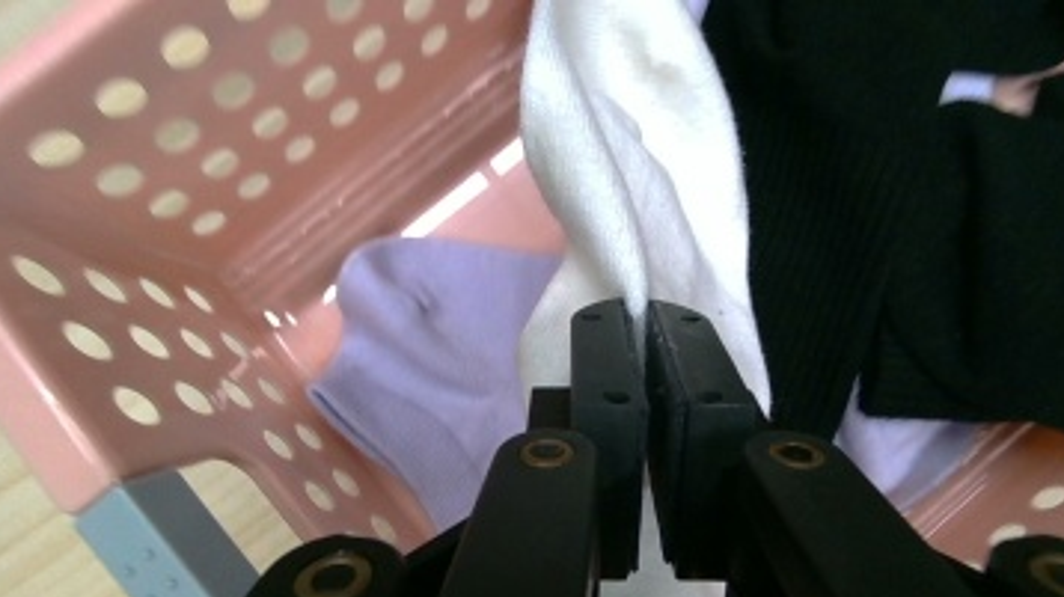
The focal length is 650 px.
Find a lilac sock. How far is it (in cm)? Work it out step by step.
Position in the image: (417, 393)
Edges: (403, 477), (451, 241)
Apparent size = sqrt((451 - 403)^2 + (477 - 241)^2) = 241 px
Actual size: about 6.6 cm
Depth = focal length * actual size / apparent size = 650 * 6.6 / 241 = 17.8 cm
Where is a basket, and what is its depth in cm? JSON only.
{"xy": [203, 141], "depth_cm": 14.1}
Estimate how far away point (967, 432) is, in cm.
18.1
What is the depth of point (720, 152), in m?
0.131
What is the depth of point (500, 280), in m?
0.182
